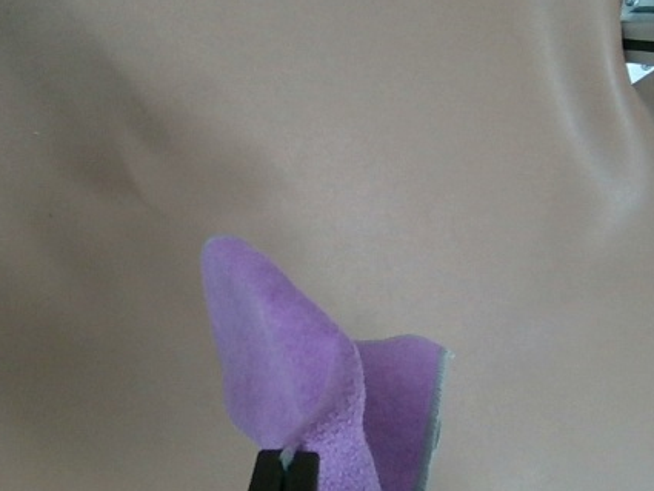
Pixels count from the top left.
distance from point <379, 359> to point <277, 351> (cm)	3.9
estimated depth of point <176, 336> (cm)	50.6
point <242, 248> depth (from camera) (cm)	23.0
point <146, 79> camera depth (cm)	43.4
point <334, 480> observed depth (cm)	16.0
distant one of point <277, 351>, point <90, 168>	point <90, 168>
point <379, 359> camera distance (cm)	20.5
